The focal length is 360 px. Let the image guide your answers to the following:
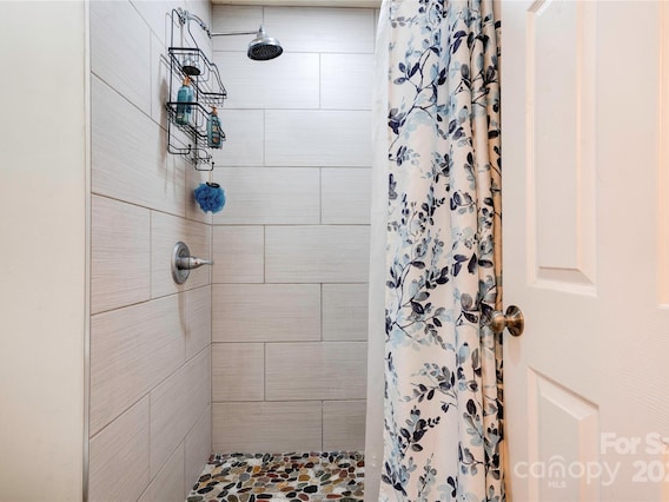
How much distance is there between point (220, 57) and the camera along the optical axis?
171cm

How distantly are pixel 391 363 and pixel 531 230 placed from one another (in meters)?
0.47

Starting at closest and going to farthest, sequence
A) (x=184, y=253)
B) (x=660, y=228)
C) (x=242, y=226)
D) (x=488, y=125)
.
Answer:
(x=660, y=228) → (x=488, y=125) → (x=184, y=253) → (x=242, y=226)

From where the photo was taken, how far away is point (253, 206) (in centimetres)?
170

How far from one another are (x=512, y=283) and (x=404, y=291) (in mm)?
251

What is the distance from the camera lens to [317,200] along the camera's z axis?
5.60ft

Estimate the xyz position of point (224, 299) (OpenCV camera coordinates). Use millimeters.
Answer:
(-518, 231, 1706)

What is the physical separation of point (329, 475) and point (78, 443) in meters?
1.07

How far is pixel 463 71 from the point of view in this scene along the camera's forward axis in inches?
33.4

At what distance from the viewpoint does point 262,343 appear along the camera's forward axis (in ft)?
5.59

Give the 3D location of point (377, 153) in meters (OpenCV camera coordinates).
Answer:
(0.13, -0.29, 1.07)

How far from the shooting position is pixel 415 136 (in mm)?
902

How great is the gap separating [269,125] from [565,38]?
51.8 inches

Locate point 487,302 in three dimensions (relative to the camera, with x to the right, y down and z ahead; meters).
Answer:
(0.37, 0.12, 0.84)

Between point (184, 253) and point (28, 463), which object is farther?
point (184, 253)

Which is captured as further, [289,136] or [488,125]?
[289,136]

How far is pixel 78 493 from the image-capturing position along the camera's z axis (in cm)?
79

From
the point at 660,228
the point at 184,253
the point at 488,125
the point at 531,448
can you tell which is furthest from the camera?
the point at 184,253

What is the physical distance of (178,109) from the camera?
3.94 feet

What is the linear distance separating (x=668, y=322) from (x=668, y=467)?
0.18m

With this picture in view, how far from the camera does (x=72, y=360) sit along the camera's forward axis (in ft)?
2.56

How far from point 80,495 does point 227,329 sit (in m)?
0.93

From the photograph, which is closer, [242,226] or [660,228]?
[660,228]
